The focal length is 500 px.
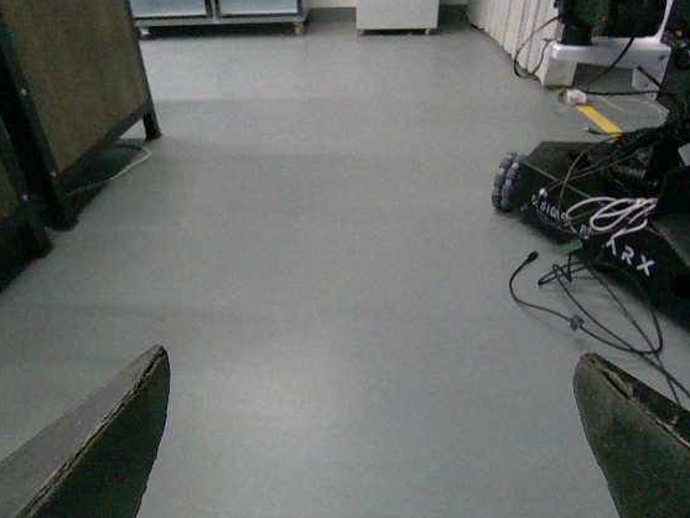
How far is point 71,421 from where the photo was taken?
0.243ft

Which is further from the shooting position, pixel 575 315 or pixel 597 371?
pixel 575 315

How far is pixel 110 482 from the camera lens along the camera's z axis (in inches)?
2.99

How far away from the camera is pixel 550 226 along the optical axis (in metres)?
1.054

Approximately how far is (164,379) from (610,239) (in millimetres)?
973

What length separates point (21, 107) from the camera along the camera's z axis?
3.528ft

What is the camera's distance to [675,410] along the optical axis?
0.081 meters

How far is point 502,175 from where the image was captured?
1169 mm

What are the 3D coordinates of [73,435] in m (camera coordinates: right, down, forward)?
(-0.040, 0.026, 0.071)

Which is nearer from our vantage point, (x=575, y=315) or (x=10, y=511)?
(x=10, y=511)

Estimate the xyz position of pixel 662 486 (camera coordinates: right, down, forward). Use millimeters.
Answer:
(50, 36, 78)

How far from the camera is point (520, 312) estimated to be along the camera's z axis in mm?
932

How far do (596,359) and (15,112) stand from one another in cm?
131.1

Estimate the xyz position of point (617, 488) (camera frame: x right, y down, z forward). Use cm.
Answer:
(4.8, 4.1, 8.8)

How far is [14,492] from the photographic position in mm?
61

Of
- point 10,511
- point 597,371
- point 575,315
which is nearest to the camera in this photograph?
point 10,511

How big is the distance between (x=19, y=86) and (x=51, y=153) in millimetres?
169

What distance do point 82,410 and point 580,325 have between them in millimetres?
927

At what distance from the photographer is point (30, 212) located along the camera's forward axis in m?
1.109

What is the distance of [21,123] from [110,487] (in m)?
1.281

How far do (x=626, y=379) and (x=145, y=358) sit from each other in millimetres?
86

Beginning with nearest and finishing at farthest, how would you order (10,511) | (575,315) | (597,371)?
(10,511) < (597,371) < (575,315)
